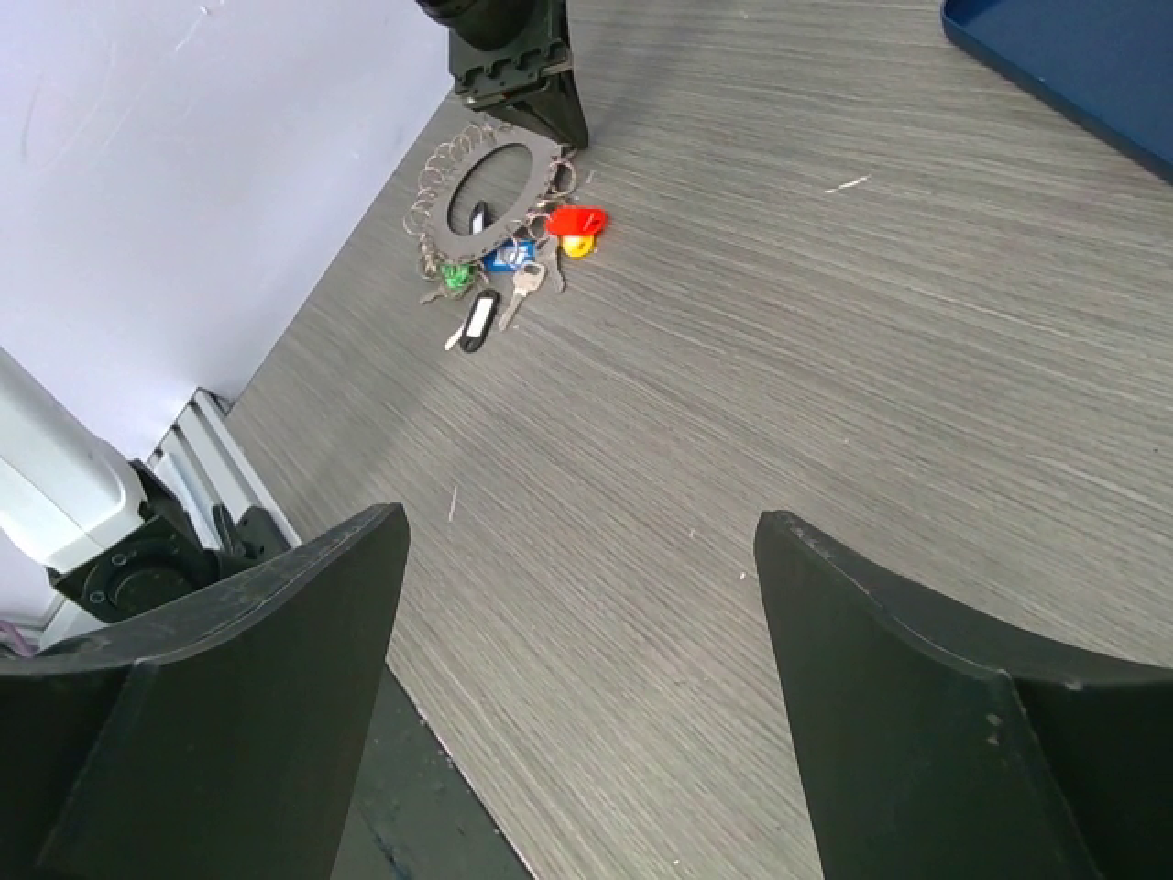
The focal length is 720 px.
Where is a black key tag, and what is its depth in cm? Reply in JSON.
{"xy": [486, 303], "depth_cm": 50.3}
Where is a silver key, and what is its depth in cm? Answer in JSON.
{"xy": [532, 274], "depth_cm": 49.1}
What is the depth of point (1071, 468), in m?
0.275
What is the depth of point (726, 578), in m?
0.335
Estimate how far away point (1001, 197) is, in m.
0.330
